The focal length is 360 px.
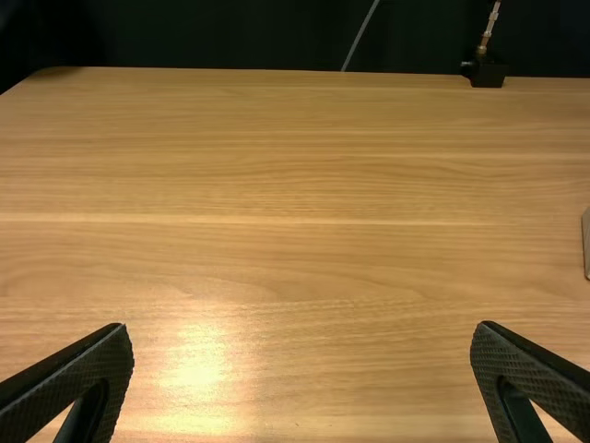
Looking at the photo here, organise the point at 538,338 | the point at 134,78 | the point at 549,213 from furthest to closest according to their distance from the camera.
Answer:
the point at 134,78, the point at 549,213, the point at 538,338

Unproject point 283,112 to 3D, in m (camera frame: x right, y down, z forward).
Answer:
(-0.019, -0.138, 0.464)

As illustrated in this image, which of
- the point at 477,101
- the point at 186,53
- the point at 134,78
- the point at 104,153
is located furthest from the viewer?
the point at 186,53

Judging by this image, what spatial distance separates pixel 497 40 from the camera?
0.571 meters

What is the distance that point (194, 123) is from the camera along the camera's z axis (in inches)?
17.23

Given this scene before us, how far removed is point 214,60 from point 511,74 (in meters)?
0.498

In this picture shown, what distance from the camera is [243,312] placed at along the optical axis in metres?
0.244

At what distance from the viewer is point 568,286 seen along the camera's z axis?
0.266m

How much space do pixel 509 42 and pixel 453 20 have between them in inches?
4.00

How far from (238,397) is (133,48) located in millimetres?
572

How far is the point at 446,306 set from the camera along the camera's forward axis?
25.0cm

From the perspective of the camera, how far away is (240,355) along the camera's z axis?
22.1cm

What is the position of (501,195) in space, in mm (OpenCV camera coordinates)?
(196, -24, 345)

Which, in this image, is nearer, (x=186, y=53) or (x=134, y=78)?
(x=134, y=78)

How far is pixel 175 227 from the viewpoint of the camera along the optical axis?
30.3 cm

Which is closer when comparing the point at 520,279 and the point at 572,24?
the point at 520,279

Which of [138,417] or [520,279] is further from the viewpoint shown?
[520,279]

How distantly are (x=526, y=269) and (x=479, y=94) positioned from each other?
34.0 centimetres

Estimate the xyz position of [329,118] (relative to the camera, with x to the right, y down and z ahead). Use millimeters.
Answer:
(39, -127, 453)

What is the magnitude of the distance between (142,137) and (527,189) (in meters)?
0.414

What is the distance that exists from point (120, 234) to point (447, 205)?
0.945 ft

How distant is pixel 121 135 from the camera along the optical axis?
1.362 feet

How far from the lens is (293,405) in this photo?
20.0 cm
